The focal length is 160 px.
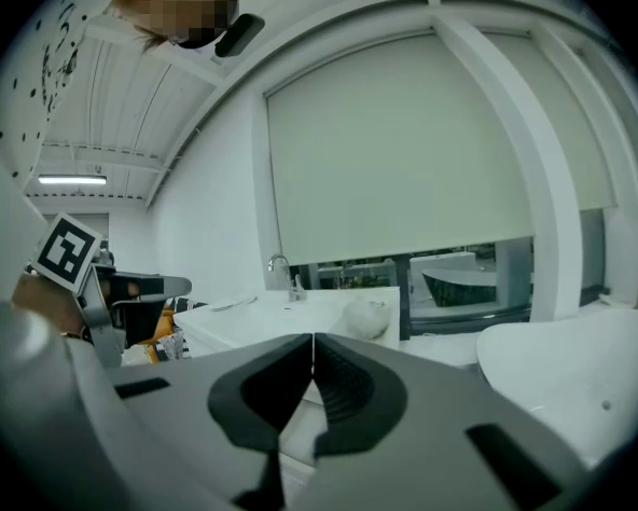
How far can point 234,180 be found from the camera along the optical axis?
1.076m

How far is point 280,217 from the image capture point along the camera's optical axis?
1.125 m

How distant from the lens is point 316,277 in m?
1.568

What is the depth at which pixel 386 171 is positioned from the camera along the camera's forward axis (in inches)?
31.37

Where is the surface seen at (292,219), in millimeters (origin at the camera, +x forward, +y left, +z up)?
(1084, 180, 247)

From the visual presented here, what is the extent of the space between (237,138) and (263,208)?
675mm

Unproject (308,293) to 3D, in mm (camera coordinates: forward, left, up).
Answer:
(865, 55, -207)

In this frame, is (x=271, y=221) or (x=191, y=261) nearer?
(x=271, y=221)

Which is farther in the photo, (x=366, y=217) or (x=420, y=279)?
(x=420, y=279)

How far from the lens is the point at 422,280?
57.07 inches

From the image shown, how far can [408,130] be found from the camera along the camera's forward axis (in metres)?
0.706

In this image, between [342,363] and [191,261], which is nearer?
[342,363]

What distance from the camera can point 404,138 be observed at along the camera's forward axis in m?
0.725

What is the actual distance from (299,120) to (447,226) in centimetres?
120.5

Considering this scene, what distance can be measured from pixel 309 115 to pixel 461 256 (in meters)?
1.743

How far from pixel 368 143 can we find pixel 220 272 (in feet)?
4.719

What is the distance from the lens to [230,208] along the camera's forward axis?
1.117 meters

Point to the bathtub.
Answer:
[572,372]
